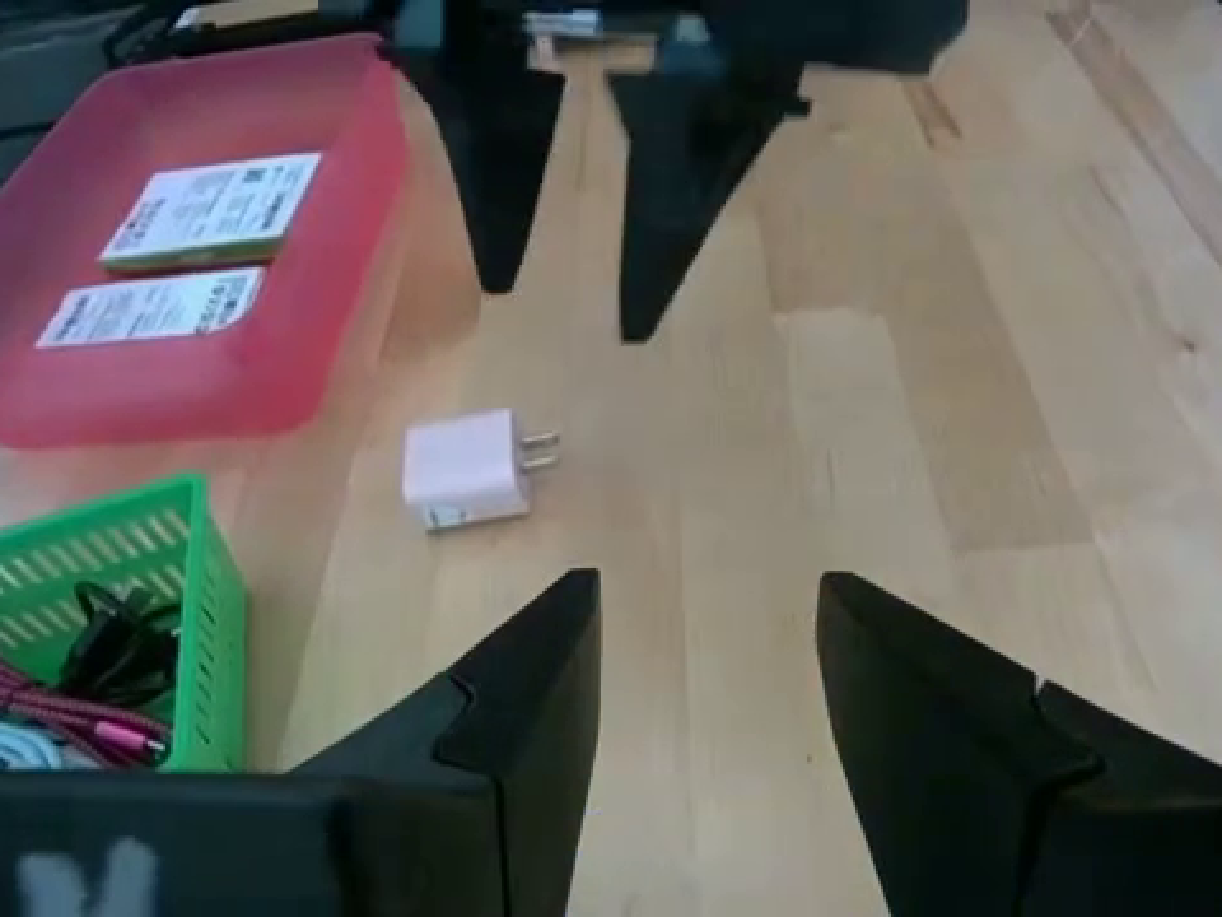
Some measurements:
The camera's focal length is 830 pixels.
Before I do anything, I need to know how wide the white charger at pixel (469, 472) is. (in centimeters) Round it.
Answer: 4
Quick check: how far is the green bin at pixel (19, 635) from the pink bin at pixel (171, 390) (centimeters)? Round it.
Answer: 11
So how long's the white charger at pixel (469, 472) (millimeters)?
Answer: 65
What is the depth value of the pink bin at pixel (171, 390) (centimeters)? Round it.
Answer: 35
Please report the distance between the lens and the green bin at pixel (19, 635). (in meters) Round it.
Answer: 0.31
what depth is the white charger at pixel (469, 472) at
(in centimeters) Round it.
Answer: 31
